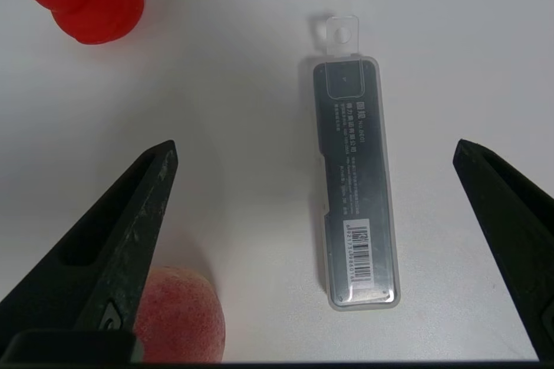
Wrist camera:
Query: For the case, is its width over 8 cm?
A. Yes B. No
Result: B.
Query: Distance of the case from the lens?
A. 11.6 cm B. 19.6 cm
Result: B.
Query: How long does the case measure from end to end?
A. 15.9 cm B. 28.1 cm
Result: A.
